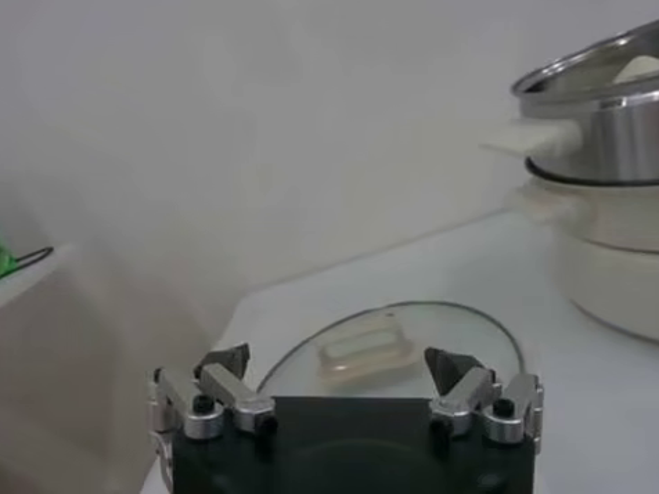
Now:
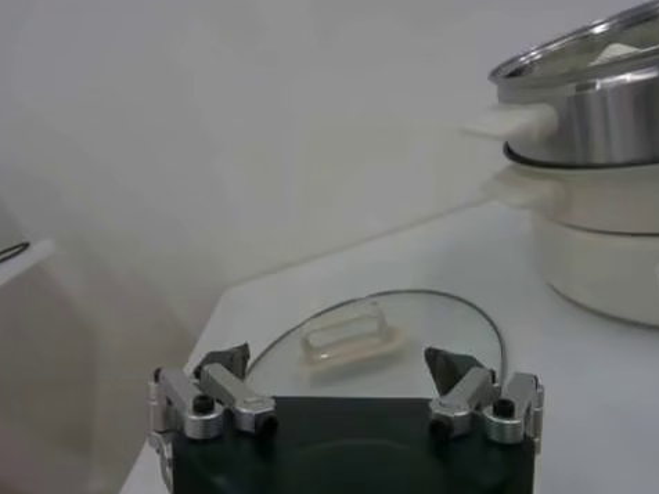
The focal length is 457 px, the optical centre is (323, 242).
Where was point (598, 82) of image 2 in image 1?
[624, 99]
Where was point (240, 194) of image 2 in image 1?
[258, 202]
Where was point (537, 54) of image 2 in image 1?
[560, 66]
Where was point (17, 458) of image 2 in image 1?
[37, 457]
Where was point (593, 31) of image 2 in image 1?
[618, 42]
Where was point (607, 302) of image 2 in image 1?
[630, 320]
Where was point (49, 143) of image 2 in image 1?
[73, 150]
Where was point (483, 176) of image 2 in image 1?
[507, 187]
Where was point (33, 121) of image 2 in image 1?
[59, 128]
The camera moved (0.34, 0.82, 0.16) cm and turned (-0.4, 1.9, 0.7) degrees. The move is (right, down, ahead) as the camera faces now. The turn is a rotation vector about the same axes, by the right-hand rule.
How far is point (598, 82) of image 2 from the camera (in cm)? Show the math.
Match in image 1: (624, 99)
Lens distortion: small
Corrected for the turn = (624, 99) rotated by (0.4, -1.9, -0.7) degrees = (602, 95)
Disparity in y = 95 - 82 = 13 px
Pixels from centre = 95 - 242 = -147 px
Depth = (focal length * move down - pixels from centre * move ahead) / disparity = (457 * 0.82 - (-147) * 0.16) / 13 = (374.74 - (-23.52)) / 13 = 398.26 / 13 = 30.6 cm
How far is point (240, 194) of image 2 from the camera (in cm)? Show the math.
Match in image 1: (258, 202)
Lens distortion: small
Corrected for the turn = (258, 202) rotated by (0.4, -1.9, -0.7) degrees = (242, 199)
Disparity in y = 199 - 194 = 5 px, too small to triangulate
Depth ~ 74.9 cm
